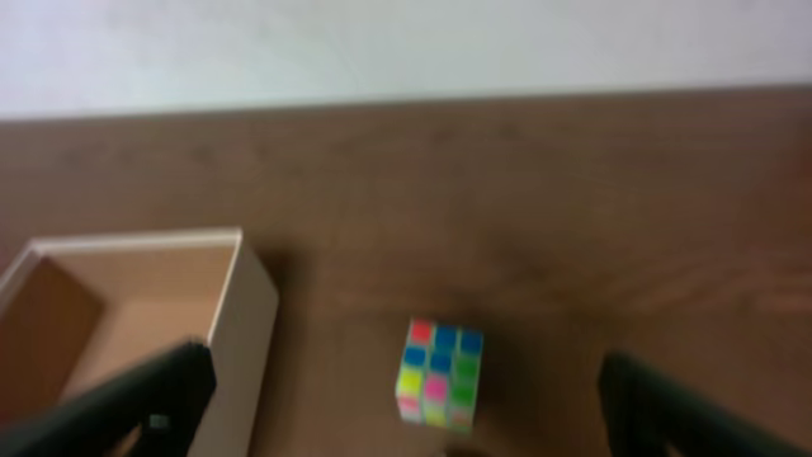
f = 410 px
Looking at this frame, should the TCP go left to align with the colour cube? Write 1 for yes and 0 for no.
0
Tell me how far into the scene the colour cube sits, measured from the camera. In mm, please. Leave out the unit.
288
